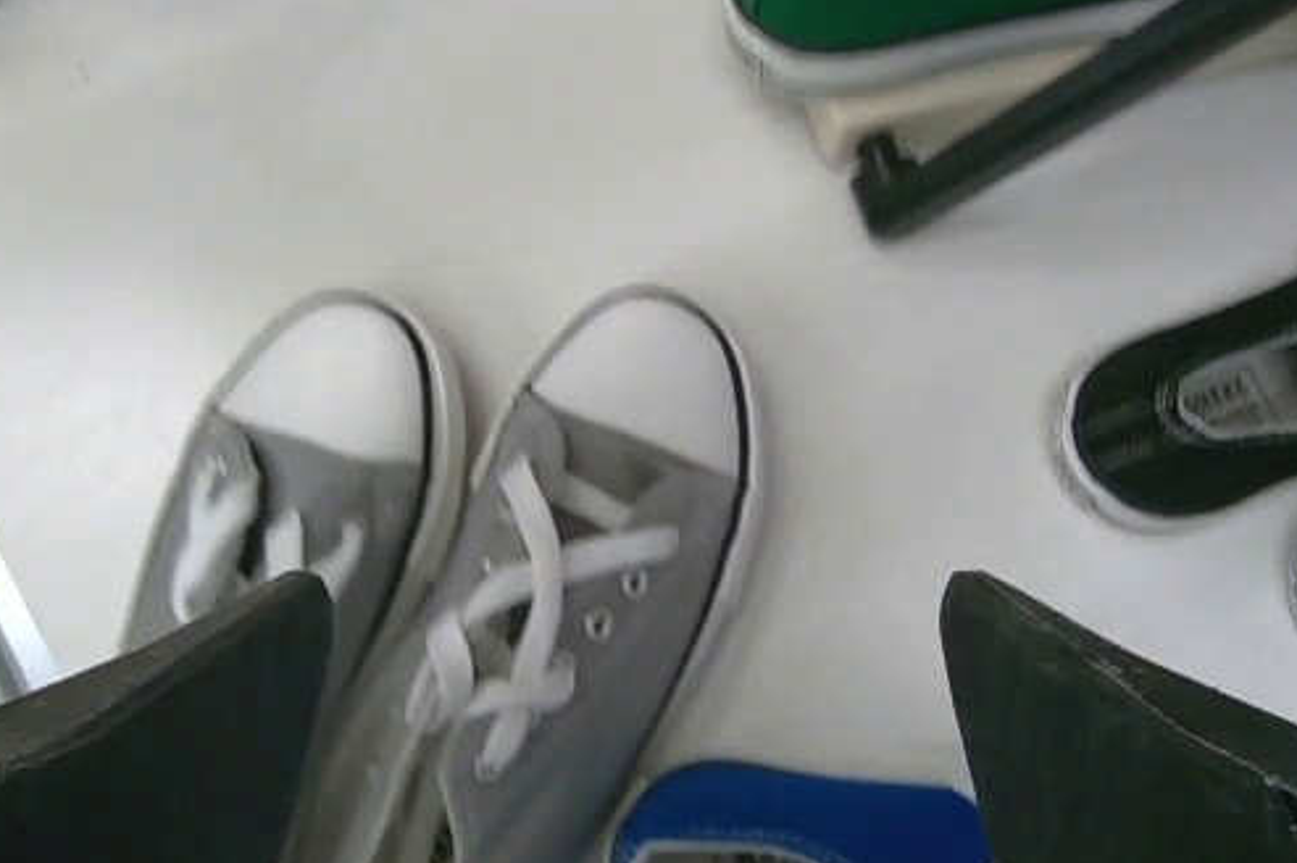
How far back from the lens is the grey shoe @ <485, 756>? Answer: About 25.9 centimeters.
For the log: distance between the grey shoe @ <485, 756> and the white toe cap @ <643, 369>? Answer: About 12.4 centimeters.
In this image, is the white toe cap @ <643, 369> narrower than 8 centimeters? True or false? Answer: True.
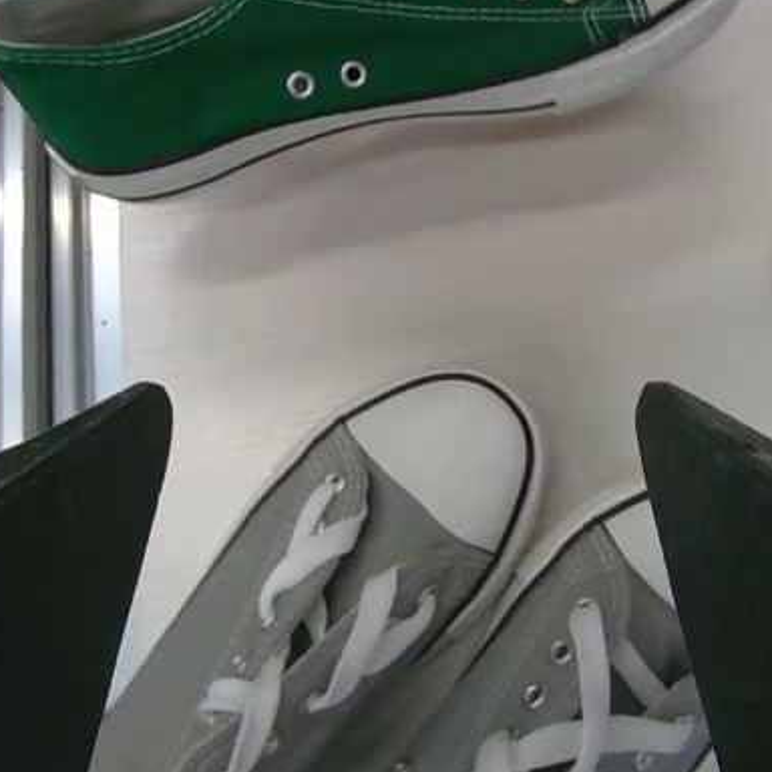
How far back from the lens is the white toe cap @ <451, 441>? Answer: About 27.9 centimeters.
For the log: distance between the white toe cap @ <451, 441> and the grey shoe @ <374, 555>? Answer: About 4.7 centimeters.
